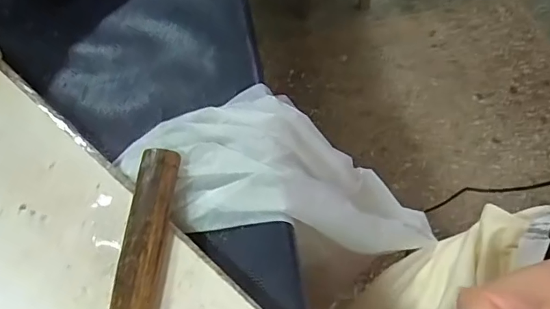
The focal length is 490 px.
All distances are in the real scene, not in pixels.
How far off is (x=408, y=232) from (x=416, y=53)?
0.93 m

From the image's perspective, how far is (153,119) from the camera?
36.9 centimetres

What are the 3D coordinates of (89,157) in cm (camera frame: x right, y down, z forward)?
(-12.7, 0.2, 33.2)

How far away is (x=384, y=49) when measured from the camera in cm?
130.0

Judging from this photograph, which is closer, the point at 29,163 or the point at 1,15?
the point at 29,163

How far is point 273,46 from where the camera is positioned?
4.212 ft

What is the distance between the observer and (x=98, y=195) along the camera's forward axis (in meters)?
0.32

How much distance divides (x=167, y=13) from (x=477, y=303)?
1.101 feet

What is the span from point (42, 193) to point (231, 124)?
0.13 metres

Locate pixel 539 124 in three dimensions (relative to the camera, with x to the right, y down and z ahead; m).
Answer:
(0.638, -0.073, 1.173)

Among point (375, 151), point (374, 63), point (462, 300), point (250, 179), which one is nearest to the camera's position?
point (462, 300)

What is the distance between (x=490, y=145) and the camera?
114.9 cm

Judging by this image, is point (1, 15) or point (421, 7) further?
point (421, 7)

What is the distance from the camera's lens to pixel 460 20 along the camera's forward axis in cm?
135.8

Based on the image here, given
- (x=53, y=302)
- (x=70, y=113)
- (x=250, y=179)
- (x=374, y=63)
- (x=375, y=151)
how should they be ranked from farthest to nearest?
(x=374, y=63), (x=375, y=151), (x=70, y=113), (x=250, y=179), (x=53, y=302)

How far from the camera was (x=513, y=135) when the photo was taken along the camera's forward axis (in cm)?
116.1

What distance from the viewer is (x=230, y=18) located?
42.3cm

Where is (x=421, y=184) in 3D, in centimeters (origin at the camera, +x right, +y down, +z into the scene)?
(33.2, 6.8, 110.4)

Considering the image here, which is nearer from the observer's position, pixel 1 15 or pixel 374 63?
pixel 1 15

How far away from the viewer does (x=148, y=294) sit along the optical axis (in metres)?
0.27

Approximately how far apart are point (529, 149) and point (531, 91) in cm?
16.5

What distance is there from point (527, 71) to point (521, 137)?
19.7cm

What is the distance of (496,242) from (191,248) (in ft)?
0.83
